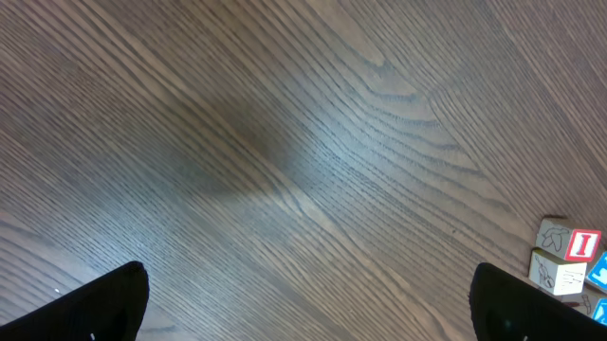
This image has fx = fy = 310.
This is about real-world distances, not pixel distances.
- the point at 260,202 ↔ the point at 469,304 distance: 7.3 in
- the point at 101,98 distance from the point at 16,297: 6.9 in
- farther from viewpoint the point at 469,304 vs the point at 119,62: the point at 119,62
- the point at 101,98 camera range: 8.7 in
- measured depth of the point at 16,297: 9.5 in
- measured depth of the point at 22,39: 8.1 in
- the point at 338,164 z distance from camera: 10.1 in
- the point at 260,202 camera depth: 10.0 in
